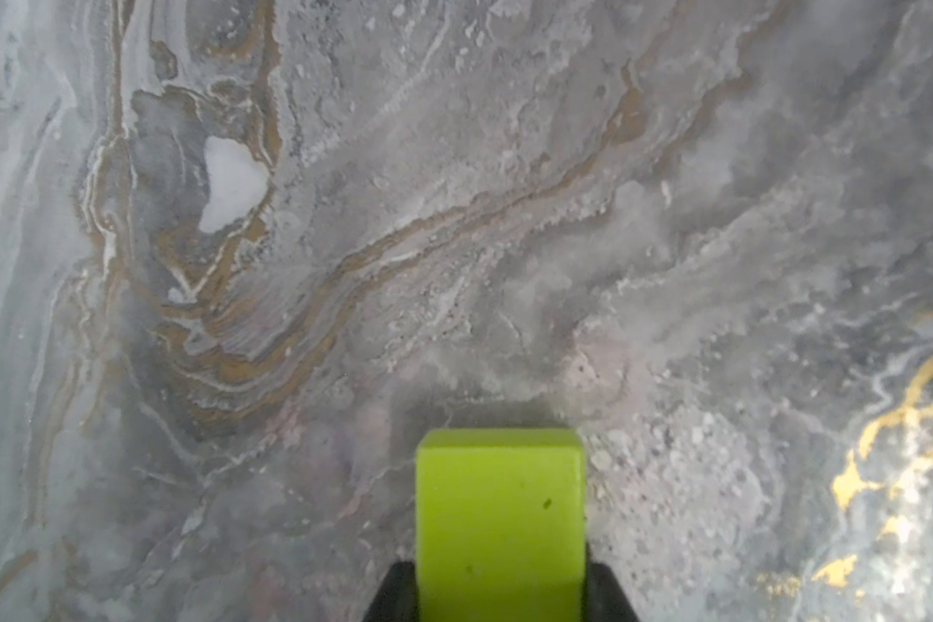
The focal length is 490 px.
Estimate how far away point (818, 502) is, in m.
0.09
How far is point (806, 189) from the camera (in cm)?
8.9
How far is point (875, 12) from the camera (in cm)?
8.6
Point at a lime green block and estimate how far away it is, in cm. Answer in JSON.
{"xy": [498, 482], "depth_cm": 8.0}
